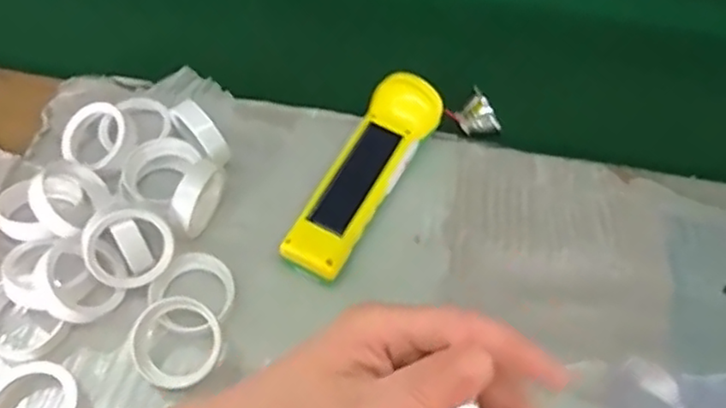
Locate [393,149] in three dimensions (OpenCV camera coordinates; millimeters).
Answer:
(21, -39, 459)

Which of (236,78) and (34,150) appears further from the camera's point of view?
(236,78)

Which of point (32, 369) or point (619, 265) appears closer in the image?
point (32, 369)

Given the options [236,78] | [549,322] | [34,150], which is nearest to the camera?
[549,322]

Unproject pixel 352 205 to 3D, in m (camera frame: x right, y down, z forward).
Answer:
(-0.007, 0.001, 0.435)

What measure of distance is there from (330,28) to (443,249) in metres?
0.333

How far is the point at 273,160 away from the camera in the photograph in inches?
19.31

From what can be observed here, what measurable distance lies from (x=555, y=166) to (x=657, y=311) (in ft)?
0.421

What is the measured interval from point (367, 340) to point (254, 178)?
23.5 cm

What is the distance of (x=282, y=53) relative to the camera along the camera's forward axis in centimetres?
69.3

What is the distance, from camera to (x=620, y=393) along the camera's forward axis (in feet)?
1.341

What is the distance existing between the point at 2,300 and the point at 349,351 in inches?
10.51

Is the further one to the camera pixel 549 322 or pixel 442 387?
pixel 549 322

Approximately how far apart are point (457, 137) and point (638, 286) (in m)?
0.171

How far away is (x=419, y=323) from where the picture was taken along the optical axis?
275 mm

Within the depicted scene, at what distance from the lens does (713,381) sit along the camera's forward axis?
0.411 meters

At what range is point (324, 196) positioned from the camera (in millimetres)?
440

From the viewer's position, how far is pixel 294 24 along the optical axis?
2.267 feet

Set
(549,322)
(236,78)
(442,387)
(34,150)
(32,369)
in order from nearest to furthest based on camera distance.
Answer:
(442,387) → (32,369) → (549,322) → (34,150) → (236,78)

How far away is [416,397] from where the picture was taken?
0.248 metres

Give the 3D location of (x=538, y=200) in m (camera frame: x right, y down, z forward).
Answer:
(0.129, -0.003, 0.479)

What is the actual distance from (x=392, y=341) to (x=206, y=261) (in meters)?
0.197

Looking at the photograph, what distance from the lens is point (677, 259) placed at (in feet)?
1.525
